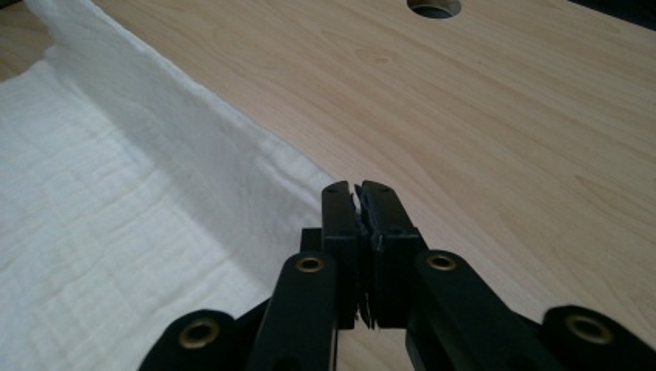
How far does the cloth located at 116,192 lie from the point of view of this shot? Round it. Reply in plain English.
That's 8 inches.
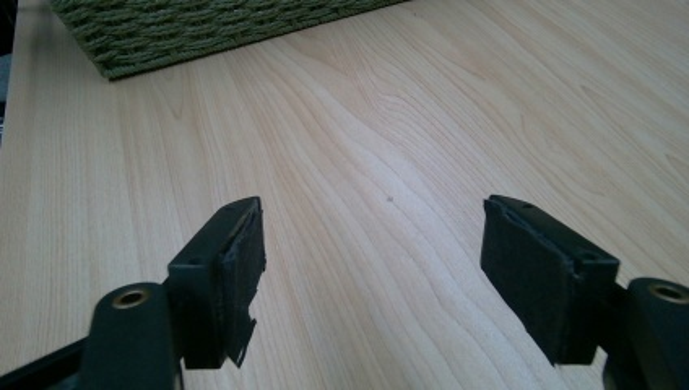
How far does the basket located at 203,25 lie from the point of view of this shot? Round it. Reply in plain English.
That's 11 inches.
